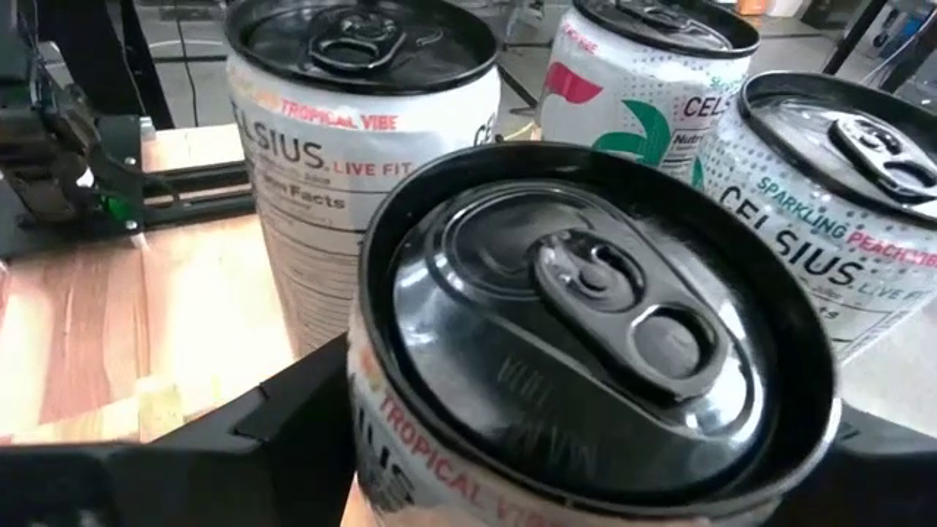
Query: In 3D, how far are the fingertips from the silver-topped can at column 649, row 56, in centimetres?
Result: 8.0cm
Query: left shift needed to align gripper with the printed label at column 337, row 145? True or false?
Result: true
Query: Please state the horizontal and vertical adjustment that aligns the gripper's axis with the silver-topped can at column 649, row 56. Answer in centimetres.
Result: 3.3cm right and 6.3cm up
